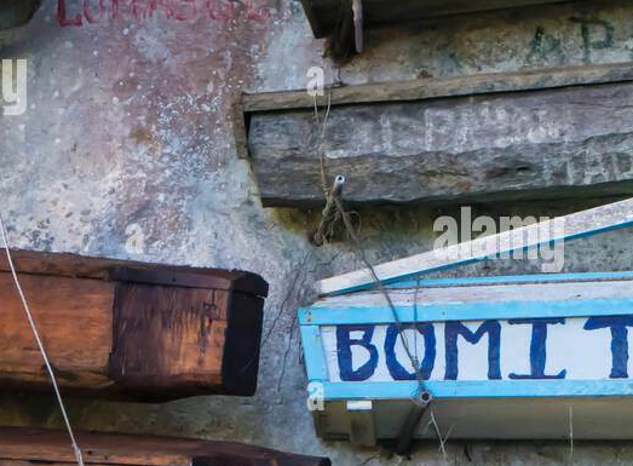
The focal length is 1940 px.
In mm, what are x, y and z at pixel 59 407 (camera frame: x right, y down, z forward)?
(-834, 570, 6435)

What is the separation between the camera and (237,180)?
6.74m

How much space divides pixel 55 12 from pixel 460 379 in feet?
7.23

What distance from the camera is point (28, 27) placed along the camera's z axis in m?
7.11

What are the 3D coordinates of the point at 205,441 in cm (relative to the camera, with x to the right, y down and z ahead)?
(-34, 65, 608)

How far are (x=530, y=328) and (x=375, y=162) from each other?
80 cm

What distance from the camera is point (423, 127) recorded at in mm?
6197

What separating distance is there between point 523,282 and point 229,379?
3.10 feet

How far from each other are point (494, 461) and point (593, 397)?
1.81ft

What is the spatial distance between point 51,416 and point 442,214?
57.6 inches

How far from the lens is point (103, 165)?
22.6ft

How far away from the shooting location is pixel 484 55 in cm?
664

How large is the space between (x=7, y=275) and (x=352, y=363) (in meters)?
1.10

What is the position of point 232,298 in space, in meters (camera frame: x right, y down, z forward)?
(-0.25, 0.20, 5.98)

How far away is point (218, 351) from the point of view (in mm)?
5940

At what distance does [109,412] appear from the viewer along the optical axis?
6538 millimetres

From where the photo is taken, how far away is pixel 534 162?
19.9 ft

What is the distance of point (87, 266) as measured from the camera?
6.07 m
